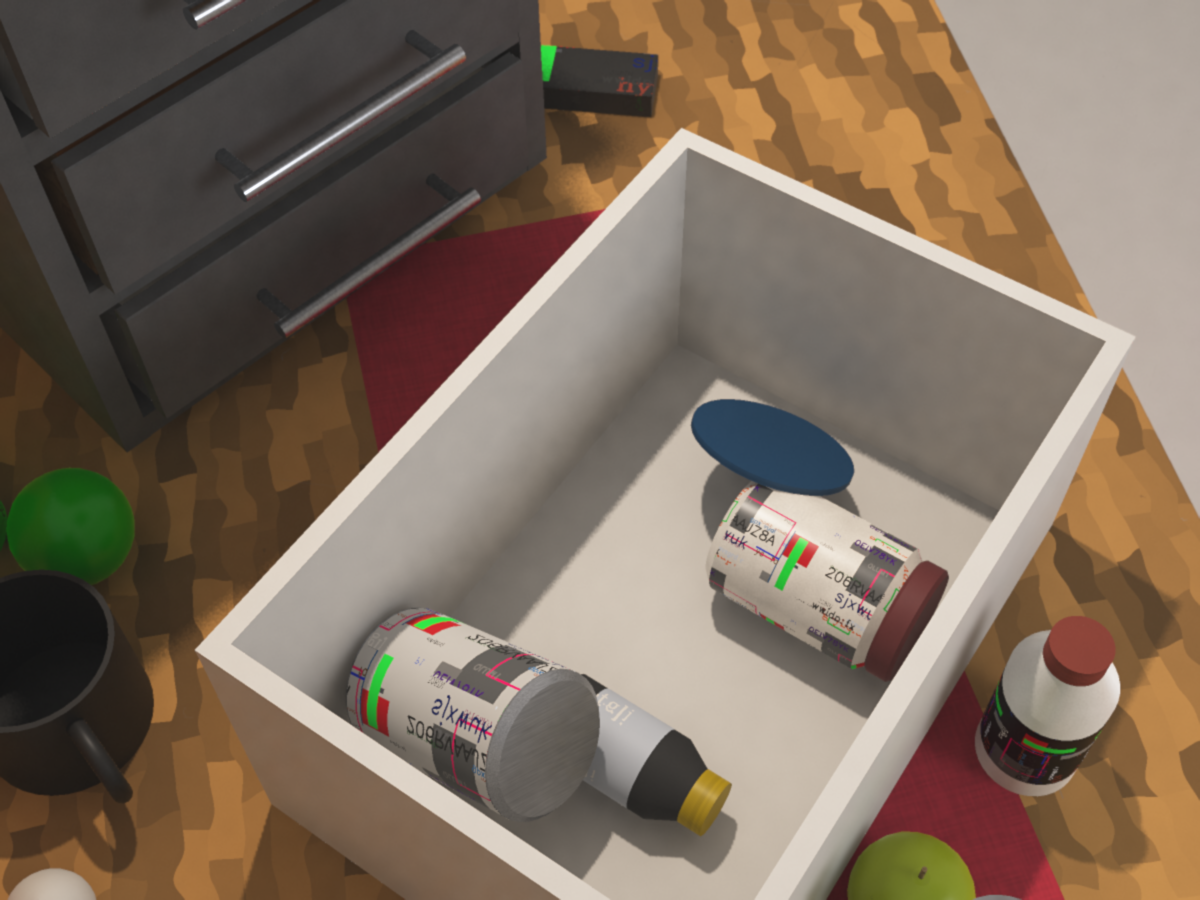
(1) Give me the range from the camera to the bottle at (652,766). Measure in centimetres.
Solution: 73.1
(2) The coaster at (772,447): less than 170 cm from camera?
Solution: Yes.
(3) Which one is closer up, the spot at (93,162) or the spot at (222,359)?
Solution: spot at (93,162)
